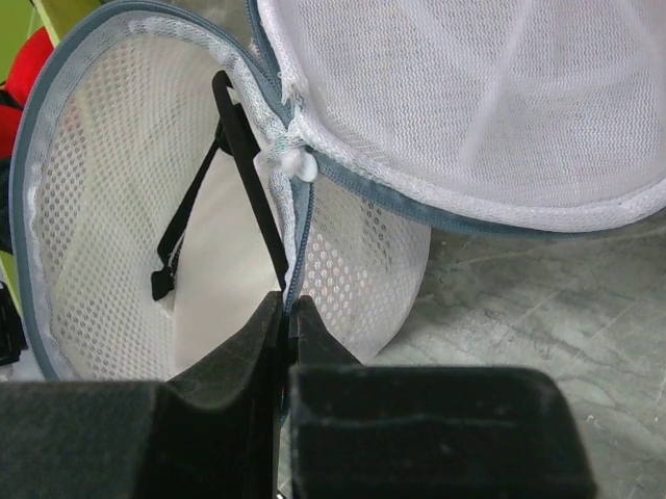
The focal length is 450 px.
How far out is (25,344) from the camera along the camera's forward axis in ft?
1.565

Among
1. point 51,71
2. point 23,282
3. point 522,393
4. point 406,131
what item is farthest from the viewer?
point 23,282

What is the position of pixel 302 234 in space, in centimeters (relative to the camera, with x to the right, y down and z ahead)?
(-0.9, -0.4, 13.1)

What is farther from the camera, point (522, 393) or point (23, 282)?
point (23, 282)

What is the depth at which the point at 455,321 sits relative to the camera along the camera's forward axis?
0.747 feet

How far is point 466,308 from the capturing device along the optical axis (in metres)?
0.223

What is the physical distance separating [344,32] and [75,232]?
15.9 centimetres

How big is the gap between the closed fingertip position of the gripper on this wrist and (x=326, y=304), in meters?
0.018

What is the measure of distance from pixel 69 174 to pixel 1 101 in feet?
1.116

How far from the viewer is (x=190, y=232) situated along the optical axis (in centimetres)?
24.3

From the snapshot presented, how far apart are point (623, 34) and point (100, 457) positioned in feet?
0.486

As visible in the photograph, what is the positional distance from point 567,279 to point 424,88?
12.0 centimetres

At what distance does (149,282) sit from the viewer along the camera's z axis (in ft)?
0.775

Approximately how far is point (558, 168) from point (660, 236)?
0.271 ft

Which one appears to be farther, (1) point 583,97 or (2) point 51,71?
(2) point 51,71

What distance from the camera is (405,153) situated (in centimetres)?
11.7

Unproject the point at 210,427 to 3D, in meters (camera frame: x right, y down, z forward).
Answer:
(-0.012, 0.018, 0.045)

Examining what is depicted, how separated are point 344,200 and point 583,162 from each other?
7.1 centimetres

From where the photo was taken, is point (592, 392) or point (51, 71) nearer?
point (51, 71)

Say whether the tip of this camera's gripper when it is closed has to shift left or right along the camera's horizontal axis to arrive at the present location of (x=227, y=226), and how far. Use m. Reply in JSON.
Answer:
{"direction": "left", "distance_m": 0.043}

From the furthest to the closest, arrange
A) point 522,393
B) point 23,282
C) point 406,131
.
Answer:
point 23,282 > point 406,131 > point 522,393

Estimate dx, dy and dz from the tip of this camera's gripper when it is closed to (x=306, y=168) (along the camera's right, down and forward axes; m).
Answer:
(0.006, -0.040, -0.025)

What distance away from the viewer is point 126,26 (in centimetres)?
16.1

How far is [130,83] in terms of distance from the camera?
0.616 feet

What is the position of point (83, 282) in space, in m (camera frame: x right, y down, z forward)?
(-0.120, 0.016, 0.209)

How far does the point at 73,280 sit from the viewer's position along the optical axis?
0.673ft

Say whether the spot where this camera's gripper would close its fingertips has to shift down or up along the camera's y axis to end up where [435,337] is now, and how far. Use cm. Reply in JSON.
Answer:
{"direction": "down", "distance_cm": 2.7}
